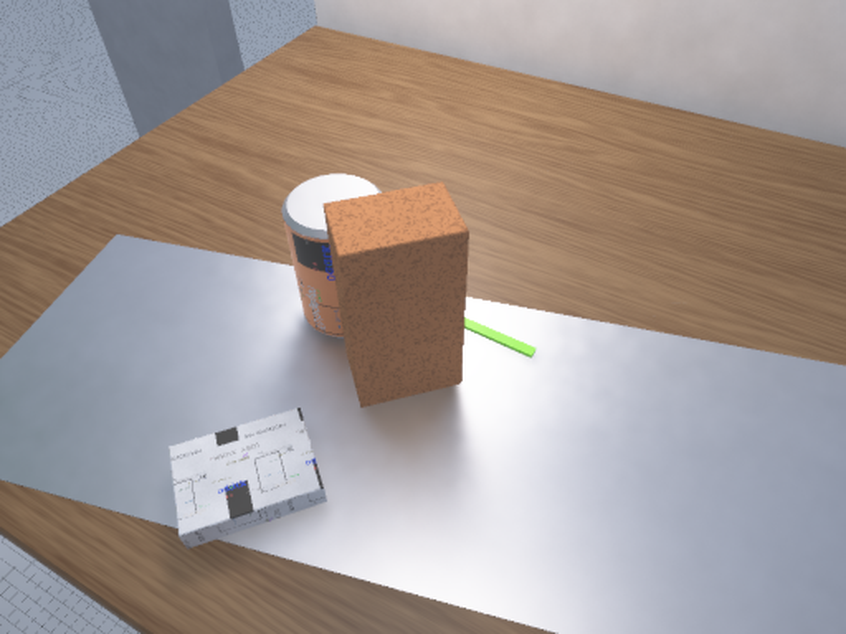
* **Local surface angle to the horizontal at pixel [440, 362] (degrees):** 90
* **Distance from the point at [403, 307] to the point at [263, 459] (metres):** 0.136
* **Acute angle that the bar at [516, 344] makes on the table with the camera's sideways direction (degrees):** 32
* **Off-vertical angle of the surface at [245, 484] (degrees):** 90
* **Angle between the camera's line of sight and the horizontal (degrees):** 47
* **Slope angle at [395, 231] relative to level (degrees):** 0
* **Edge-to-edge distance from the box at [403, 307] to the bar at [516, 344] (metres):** 0.015
